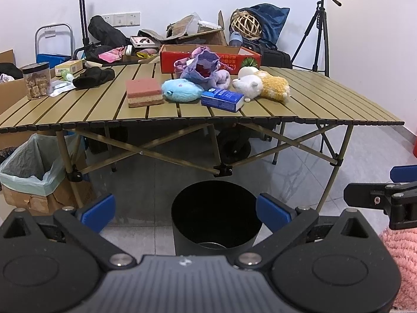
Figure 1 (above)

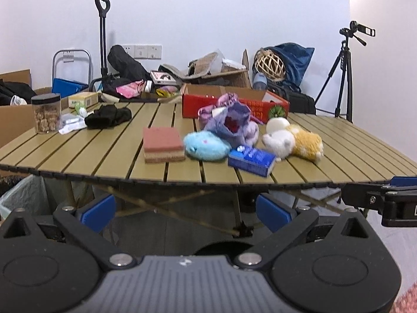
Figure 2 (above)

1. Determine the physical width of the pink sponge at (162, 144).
0.071 m
